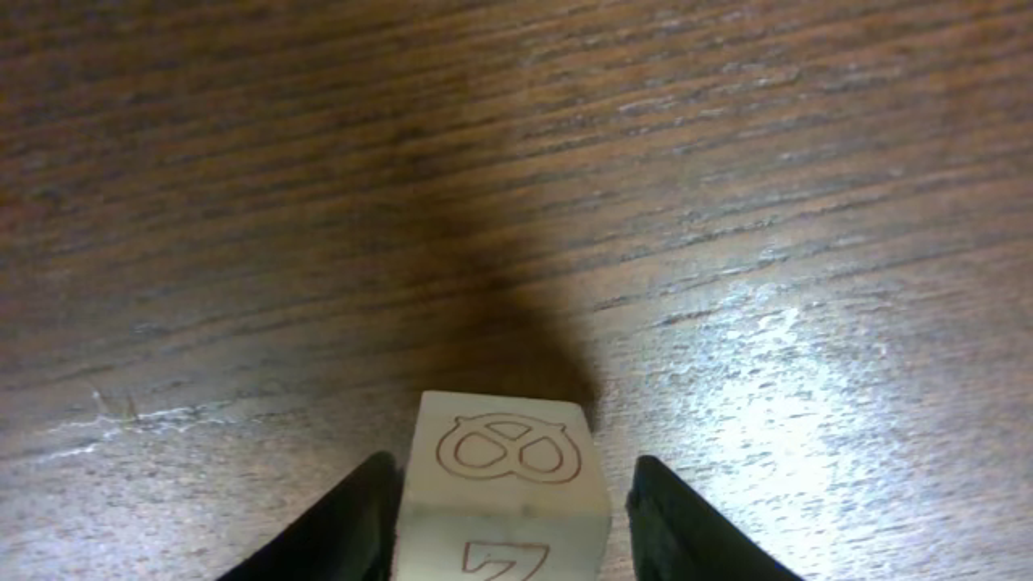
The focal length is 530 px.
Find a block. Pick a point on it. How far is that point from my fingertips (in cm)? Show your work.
Where the fingertips would meet: at (510, 481), depth ≈ 9.5 cm
Block: at (504, 517), depth ≈ 6.9 cm
Forward = object depth − fingertip depth = 6.9 − 9.5 = -2.6 cm
Right of the fingertips ≈ -0.1 cm
Down from the fingertips ≈ -0.5 cm
Straight-line distance = √(forward² + right² + down²) = √((-2.6)² + (-0.1)² + (-0.5)²) = 2.6 cm
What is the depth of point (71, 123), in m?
0.080
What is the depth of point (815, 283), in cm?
9.6
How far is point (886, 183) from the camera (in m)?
0.090
